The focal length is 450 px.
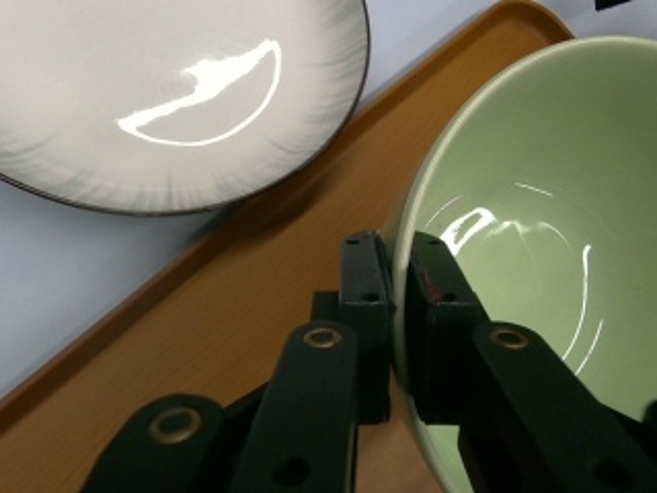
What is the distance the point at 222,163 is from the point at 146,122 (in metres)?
0.04

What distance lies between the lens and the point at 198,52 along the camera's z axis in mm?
205

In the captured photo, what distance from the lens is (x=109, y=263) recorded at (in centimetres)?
18.2

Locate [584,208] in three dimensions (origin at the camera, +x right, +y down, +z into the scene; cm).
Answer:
(9.4, -1.4, 16.0)

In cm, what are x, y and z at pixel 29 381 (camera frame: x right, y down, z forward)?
(-10.2, 4.6, 15.5)

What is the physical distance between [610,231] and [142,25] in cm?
21.2

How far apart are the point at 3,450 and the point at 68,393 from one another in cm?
2.6

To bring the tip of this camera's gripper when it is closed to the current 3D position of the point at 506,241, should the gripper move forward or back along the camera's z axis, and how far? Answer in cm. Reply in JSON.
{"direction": "forward", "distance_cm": 5.0}

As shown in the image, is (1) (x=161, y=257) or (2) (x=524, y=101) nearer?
(2) (x=524, y=101)

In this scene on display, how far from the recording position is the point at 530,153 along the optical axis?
146 mm

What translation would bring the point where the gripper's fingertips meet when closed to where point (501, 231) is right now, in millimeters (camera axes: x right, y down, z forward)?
(50, -13, 50)

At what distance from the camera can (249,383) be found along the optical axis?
0.18 m

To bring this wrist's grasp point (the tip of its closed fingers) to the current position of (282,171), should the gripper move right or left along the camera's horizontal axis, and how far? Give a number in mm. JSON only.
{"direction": "left", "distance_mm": 33}

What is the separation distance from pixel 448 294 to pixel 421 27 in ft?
0.72

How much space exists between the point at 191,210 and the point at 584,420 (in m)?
0.14

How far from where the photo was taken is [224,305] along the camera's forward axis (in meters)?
0.19

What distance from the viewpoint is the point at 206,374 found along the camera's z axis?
180 millimetres

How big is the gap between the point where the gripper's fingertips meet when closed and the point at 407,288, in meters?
0.03

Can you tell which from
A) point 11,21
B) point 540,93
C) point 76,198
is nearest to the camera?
point 540,93

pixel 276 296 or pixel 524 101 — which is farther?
pixel 276 296

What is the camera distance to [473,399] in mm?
71

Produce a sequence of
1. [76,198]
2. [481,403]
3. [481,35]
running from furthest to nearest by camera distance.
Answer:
[481,35] > [76,198] > [481,403]

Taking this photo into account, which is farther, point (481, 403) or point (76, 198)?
point (76, 198)

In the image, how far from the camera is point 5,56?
7.07 inches

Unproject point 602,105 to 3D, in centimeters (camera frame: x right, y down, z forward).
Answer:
(7.7, -3.9, 12.1)

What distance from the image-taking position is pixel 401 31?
0.807 feet

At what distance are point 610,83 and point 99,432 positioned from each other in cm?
19.9
